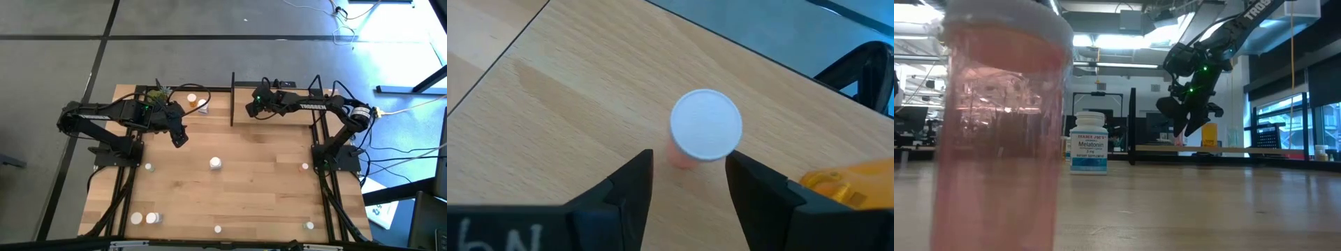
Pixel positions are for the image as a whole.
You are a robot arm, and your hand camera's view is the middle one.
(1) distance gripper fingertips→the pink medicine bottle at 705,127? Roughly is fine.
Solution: 3cm
